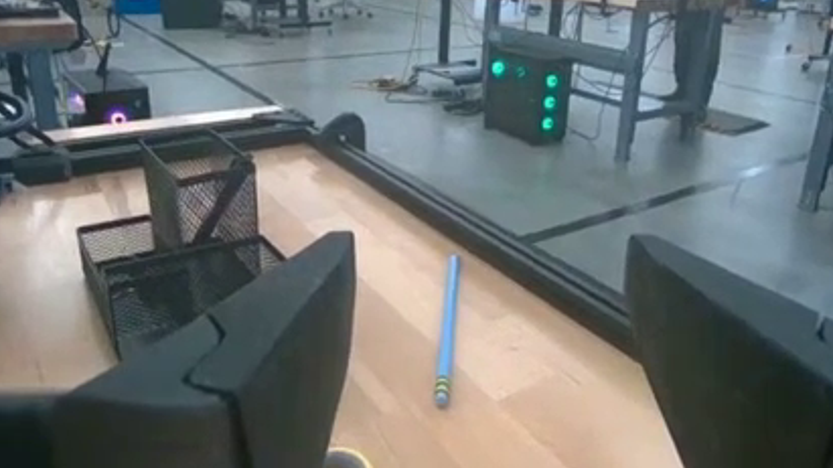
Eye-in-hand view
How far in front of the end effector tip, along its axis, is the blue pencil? 34.6 centimeters
